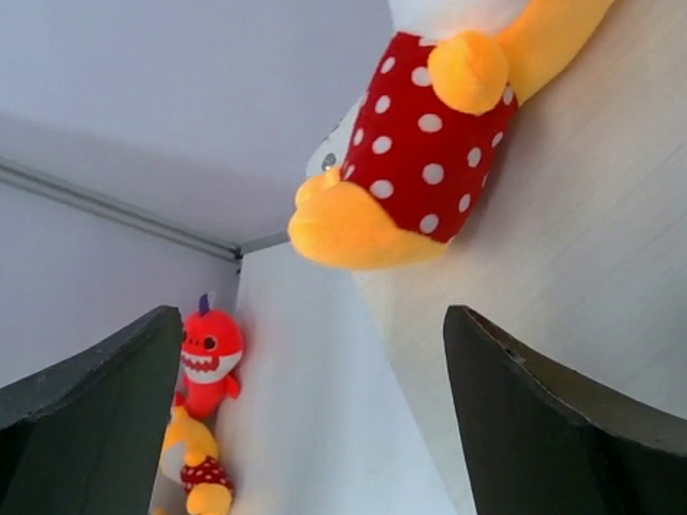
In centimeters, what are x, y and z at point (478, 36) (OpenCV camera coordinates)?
(4.5, -7.4, 18.8)

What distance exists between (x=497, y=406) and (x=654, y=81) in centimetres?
16.8

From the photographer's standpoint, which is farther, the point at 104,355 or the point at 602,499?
the point at 104,355

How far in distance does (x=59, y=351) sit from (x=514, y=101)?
868mm

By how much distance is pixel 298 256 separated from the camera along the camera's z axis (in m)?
0.945

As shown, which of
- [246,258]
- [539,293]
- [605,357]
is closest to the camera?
[605,357]

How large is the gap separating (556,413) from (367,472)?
2.188ft

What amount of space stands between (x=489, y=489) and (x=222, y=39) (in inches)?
20.87

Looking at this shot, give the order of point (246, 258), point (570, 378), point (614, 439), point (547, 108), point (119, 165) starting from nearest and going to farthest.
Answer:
point (614, 439)
point (570, 378)
point (547, 108)
point (119, 165)
point (246, 258)

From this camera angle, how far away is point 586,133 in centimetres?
22.9

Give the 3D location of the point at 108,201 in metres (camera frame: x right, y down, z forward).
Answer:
(-0.402, -0.097, 0.953)

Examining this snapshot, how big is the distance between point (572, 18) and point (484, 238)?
0.094 metres

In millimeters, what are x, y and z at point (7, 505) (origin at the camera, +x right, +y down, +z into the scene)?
(-40, 30, 66)

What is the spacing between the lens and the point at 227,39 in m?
0.549

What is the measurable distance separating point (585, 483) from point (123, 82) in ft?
2.191

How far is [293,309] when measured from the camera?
0.910 meters

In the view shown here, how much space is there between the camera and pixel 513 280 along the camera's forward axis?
0.234 m

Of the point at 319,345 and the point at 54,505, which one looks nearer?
the point at 54,505

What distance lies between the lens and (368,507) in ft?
2.249

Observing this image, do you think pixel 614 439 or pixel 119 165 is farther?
pixel 119 165

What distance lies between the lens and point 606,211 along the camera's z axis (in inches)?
8.40

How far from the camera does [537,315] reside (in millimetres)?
221

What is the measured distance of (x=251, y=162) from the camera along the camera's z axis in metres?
0.784
